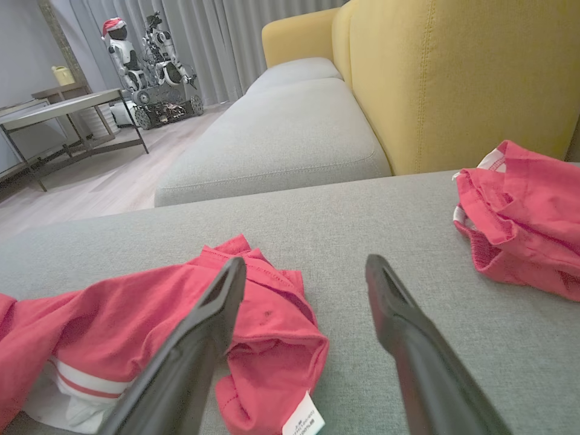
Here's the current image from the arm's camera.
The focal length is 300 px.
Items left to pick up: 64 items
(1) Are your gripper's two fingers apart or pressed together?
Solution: Apart
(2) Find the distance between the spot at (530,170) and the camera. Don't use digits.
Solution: twenty-six centimetres
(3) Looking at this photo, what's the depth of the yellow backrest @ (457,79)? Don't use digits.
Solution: forty-nine centimetres
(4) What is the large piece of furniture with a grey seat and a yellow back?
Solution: A sofa
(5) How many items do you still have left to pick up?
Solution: 64 items
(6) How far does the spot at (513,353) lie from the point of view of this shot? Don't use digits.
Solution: nineteen centimetres
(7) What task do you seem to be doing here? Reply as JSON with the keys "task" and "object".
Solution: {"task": "picking up or handling clothes", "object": "red fabric items"}
